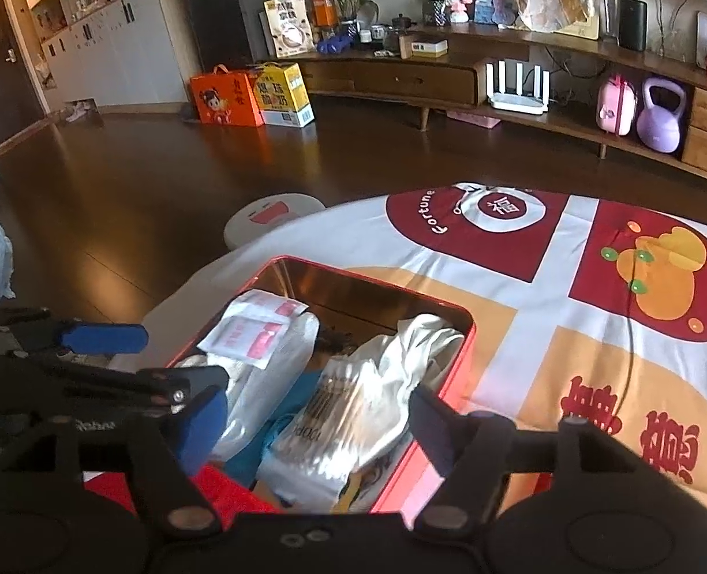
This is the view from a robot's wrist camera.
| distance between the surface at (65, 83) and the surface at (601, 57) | 4.69 meters |
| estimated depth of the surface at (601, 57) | 1.22 meters |
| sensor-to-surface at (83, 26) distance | 2.64 meters |
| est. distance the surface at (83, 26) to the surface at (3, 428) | 4.03 meters |
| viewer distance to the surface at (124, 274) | 1.42 meters |
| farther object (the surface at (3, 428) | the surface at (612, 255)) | the surface at (612, 255) |
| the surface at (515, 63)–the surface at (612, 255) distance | 1.48 meters |
